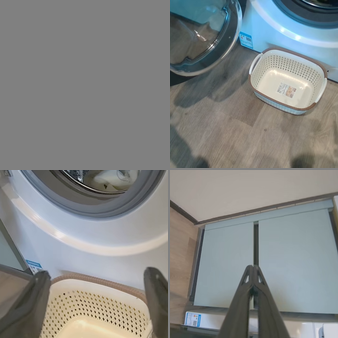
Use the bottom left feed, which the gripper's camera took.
Which has the larger depth value, the spot at <156, 216> or the spot at <78, 193>? Answer in a sentence.
Given the spot at <156, 216> and the spot at <78, 193>, the farther one from the lens is the spot at <78, 193>.
Assess if the spot at <129, 280> is at a larger distance from the camera than the spot at <119, 317>. (Y/N)
N
Is the spot at <114, 253> nearer the camera than the spot at <18, 200> is? (Y/N)
Y
Tell me the distance between the spot at <114, 253> and the spot at <119, 317>. I need it in centimetres. Answer in a sentence.
The Euclidean distance from the spot at <114, 253> to the spot at <119, 317> measures 18.9 centimetres.
Is the spot at <134, 280> more distant from the camera than 100 centimetres? (Y/N)
N
Between the spot at <156, 216> and the spot at <134, 280>, what's the distance? I need it in centimetres. Answer in a sentence.
The vector from the spot at <156, 216> to the spot at <134, 280> has a length of 16.3 centimetres.
